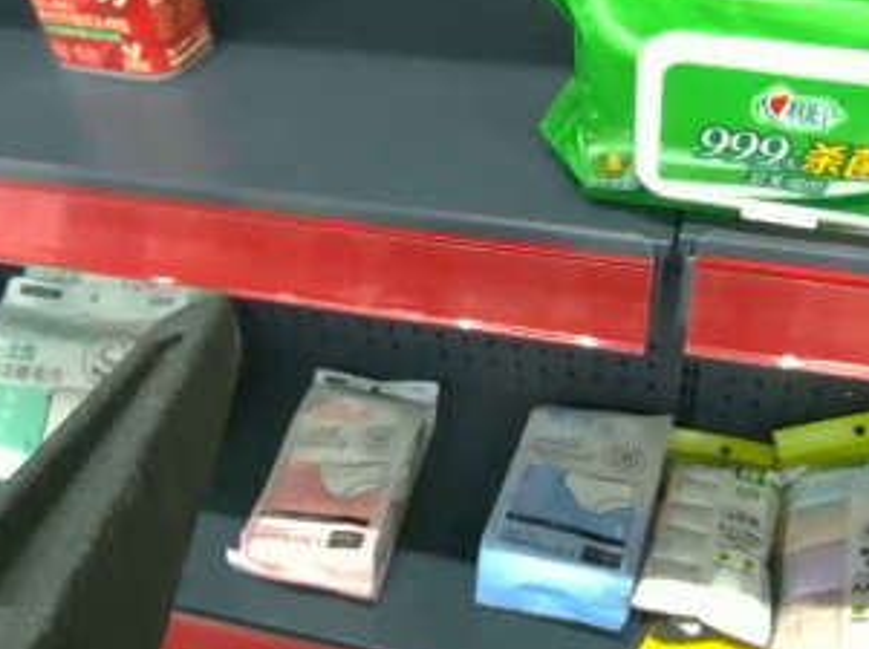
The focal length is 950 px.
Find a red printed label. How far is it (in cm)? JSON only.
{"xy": [119, 12], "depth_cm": 49.0}
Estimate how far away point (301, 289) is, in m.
0.436
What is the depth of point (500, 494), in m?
0.761
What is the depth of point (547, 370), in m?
0.892
